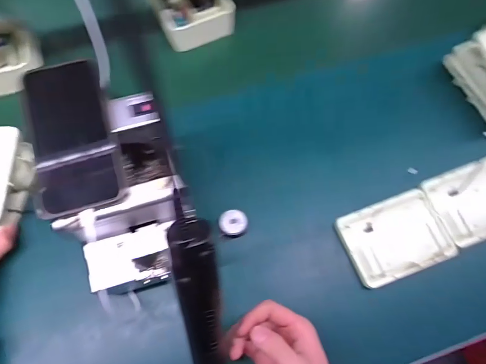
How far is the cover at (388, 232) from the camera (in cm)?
44.9
